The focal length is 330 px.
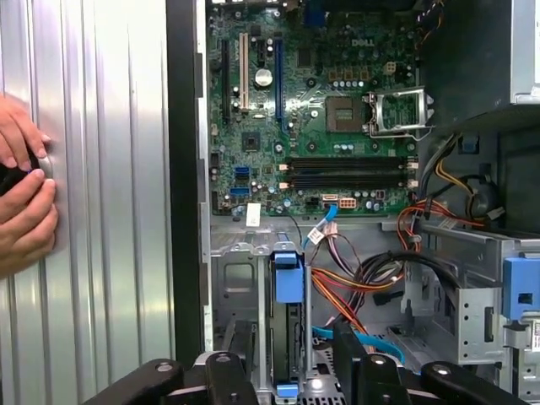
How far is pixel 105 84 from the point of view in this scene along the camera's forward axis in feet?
1.310

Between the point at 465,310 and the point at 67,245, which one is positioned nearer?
the point at 465,310

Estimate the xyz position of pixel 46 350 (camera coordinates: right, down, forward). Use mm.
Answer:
(-278, 179, 411)

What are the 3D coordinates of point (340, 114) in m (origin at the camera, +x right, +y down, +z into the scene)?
(0.082, -0.109, 0.390)

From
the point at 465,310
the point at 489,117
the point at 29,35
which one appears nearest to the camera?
the point at 465,310

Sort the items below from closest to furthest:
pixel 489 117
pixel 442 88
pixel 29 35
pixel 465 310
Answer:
pixel 465 310 < pixel 489 117 < pixel 442 88 < pixel 29 35

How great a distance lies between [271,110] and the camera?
38.9 cm

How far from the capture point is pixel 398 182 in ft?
1.287

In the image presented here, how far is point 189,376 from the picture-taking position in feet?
0.321

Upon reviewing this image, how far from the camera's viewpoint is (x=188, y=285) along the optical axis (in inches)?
9.44

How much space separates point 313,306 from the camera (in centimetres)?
41.6

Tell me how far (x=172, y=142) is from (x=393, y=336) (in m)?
0.340

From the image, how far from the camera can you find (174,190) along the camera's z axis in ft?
0.777

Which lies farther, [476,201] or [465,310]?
[476,201]

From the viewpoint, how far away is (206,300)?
24.7cm

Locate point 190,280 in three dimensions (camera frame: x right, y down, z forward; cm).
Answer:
(-5.7, 5.3, 24.0)

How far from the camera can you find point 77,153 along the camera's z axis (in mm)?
403

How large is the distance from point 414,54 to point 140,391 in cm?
43.0

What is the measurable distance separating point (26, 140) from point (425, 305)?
48.1cm

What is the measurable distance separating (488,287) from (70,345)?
46.2cm

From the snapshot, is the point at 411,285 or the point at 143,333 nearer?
the point at 411,285

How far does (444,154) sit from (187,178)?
0.296 meters

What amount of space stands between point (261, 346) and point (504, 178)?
347mm
